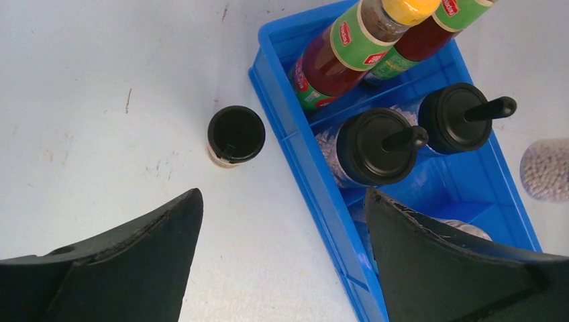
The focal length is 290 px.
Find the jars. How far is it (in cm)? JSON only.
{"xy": [374, 147], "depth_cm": 22.1}
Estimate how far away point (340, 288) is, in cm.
32.8
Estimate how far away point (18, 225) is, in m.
0.248
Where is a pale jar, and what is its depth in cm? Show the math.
Location: (545, 170)
Opposite edges: (543, 139), (543, 201)
Size in the image = 201 - 139 = 62 px
True size ≈ 5.7 cm
Depth = focal length · true size / size in the image = 290 · 5.7 / 62 = 26.7 cm
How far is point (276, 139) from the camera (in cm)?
32.1
